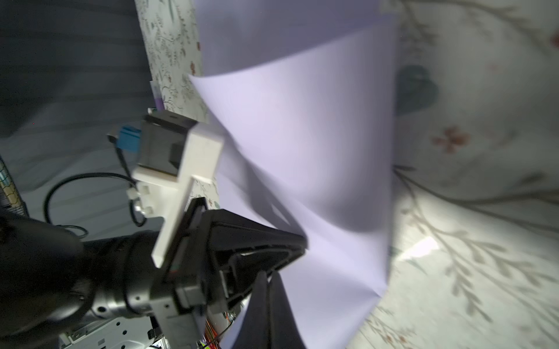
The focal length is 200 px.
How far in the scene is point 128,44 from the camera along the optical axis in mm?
461

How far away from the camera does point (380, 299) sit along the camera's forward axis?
0.126m

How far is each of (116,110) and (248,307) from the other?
0.590m

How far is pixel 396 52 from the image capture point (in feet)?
0.285

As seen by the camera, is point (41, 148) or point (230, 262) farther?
point (41, 148)

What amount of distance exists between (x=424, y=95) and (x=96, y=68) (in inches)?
24.10

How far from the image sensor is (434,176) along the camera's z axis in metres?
0.088

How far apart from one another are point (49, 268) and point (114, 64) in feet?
1.690

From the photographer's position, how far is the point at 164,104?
448 mm

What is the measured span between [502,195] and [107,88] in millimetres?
644

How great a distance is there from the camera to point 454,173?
8.2cm

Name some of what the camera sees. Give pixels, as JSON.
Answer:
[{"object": "paper", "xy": [317, 136]}]

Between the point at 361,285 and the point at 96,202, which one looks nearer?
the point at 361,285

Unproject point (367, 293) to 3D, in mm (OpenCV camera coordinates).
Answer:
(64, 77, 131)

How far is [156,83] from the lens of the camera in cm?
44.2

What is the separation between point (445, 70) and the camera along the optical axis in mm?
76

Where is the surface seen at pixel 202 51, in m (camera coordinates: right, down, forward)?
(-0.082, -0.134, 0.235)

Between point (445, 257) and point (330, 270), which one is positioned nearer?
point (445, 257)
